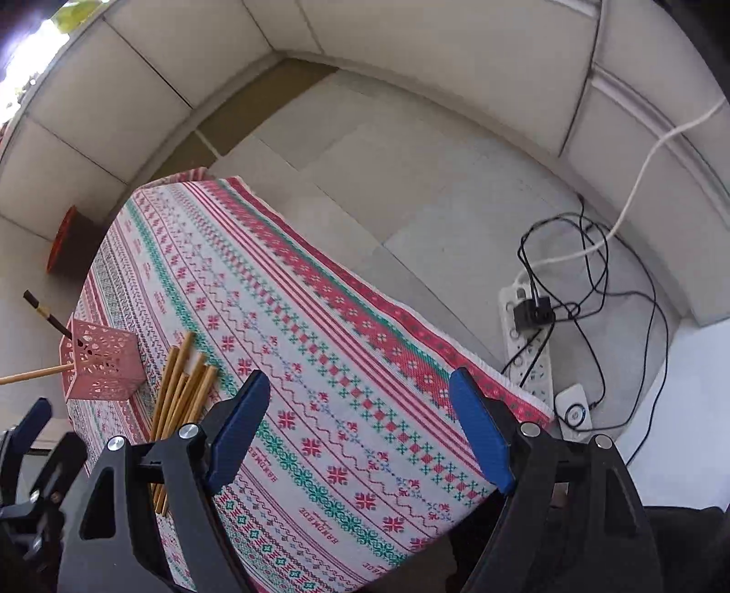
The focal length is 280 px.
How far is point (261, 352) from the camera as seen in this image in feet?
0.703

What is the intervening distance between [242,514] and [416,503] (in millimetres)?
158

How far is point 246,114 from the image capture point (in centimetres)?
76.2

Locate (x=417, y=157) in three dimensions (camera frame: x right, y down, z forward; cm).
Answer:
(11.9, -30.1, 52.5)

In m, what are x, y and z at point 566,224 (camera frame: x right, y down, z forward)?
(0.382, -0.142, 0.403)

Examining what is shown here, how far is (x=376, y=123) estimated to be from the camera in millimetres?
581

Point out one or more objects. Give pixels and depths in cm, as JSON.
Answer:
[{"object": "power strip", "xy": [529, 342], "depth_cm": 35.9}]

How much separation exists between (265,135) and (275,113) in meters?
0.103

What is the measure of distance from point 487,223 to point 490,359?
238mm

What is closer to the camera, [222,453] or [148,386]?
[222,453]

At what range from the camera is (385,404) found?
0.583 feet

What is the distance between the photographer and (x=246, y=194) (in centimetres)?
30.3

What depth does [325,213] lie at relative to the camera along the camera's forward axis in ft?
1.801

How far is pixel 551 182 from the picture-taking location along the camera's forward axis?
1.417 feet

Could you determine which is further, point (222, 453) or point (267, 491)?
point (267, 491)

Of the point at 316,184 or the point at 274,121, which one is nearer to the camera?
the point at 316,184

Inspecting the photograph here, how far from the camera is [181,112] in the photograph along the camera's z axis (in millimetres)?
738

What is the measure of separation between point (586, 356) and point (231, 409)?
49.2 cm
